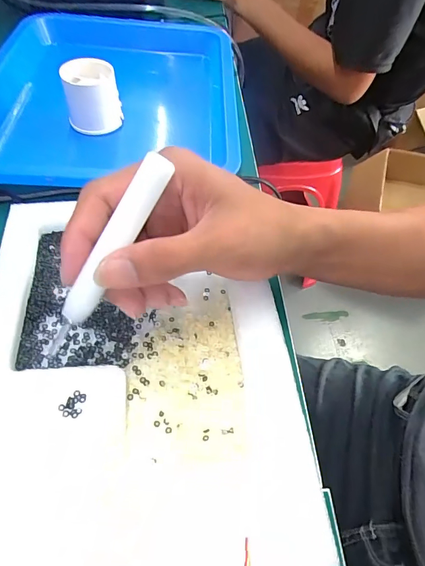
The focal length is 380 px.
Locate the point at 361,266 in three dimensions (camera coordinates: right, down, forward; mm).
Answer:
(110, -12, 284)

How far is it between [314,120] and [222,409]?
0.746 m

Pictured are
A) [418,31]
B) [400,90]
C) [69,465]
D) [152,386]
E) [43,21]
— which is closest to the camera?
[69,465]

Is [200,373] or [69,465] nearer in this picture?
[69,465]

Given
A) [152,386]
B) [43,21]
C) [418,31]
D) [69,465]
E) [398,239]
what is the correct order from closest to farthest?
[69,465] < [152,386] < [398,239] < [43,21] < [418,31]

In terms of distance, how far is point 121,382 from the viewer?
22.4 centimetres

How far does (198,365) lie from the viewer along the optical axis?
0.798ft

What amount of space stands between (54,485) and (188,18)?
57.4 centimetres

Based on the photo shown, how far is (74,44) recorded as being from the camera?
0.513m

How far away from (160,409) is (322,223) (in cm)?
15.1

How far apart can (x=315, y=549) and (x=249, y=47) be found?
0.786m

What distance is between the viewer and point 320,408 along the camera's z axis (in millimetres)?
455

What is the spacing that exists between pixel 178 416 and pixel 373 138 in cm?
83.8

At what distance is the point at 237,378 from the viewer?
0.240 m

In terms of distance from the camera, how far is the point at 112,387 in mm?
222

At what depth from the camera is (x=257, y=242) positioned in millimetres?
200

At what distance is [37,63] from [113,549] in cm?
59.0

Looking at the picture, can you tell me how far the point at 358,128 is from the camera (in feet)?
2.705

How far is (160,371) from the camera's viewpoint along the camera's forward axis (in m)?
0.239

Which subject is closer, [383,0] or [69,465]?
[69,465]

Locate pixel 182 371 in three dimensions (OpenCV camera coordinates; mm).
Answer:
(-19, 55, 240)

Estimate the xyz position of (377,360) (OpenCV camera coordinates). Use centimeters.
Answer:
(49.9, 23.5, 116.6)

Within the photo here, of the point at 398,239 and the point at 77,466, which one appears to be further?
the point at 398,239
